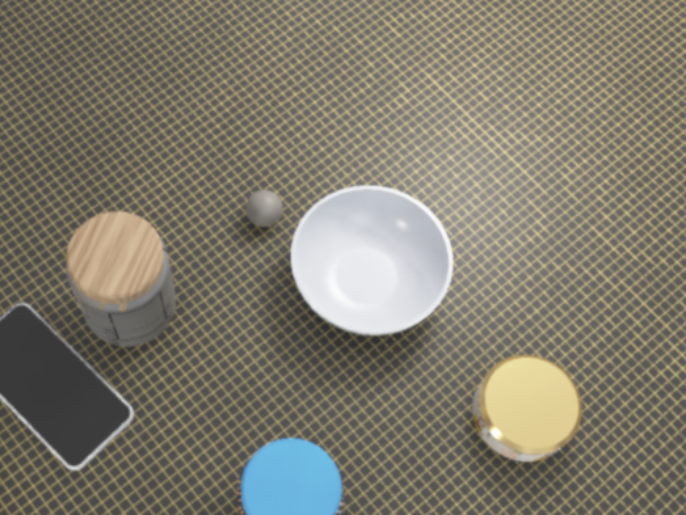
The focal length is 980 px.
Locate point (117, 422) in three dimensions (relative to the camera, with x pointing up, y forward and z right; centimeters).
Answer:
(-13.8, 80.2, -18.8)

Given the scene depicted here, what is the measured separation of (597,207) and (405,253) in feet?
0.628

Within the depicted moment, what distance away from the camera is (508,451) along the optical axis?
81.0cm

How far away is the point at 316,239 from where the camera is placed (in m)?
0.878

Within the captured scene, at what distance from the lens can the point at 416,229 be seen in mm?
885

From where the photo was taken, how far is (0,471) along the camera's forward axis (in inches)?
30.91

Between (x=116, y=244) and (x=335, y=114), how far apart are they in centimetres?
28.9

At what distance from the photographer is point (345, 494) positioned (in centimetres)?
80.4

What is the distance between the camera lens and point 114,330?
2.616 ft

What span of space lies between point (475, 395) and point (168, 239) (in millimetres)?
306

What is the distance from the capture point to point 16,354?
32.22 inches

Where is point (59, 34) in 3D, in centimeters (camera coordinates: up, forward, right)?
(22.2, 96.5, -28.2)

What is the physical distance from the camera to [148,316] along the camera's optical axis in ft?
2.590

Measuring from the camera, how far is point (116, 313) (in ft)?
2.496

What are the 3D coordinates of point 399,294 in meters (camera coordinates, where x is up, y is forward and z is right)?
(-0.033, 0.877, 0.050)
